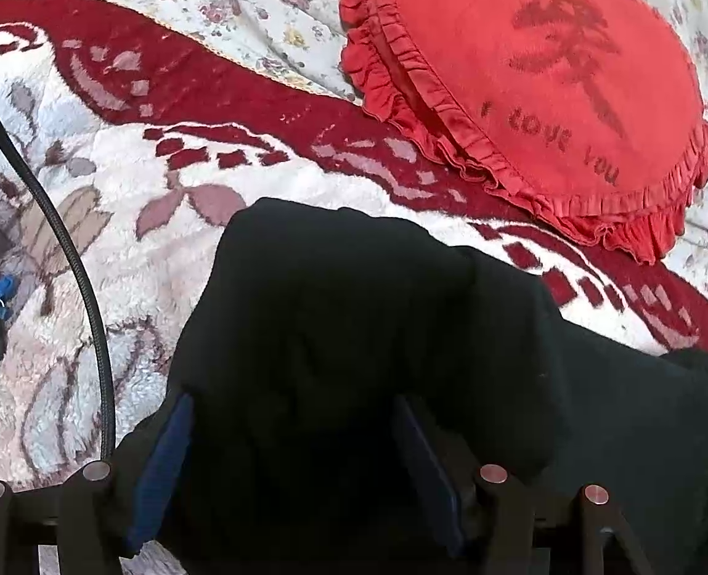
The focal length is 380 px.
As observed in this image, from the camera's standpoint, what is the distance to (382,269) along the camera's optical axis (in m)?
0.12

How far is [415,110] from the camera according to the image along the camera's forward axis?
291 mm

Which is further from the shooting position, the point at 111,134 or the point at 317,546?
the point at 111,134

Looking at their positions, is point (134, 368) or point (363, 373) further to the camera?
point (134, 368)

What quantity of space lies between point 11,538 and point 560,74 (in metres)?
0.38

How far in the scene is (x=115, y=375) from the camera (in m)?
0.14

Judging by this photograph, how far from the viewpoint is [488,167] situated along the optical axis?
26.3cm

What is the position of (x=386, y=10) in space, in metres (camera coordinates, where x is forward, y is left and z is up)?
(0.259, -0.038, 0.233)

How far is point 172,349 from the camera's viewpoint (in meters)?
0.15

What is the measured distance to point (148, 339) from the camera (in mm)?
149

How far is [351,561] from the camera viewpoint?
0.10 meters

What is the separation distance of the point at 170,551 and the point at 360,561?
0.207ft

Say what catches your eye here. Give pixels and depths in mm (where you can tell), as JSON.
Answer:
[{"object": "black cable", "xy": [53, 226]}, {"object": "red heart-shaped frilled pillow", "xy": [534, 78], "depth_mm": 240}]

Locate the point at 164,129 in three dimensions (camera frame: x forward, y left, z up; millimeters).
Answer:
(260, 148, 131)

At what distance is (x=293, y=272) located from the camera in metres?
0.11

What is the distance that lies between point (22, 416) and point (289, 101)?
0.31m

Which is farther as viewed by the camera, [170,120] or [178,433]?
[170,120]

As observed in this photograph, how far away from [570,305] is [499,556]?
0.20 m
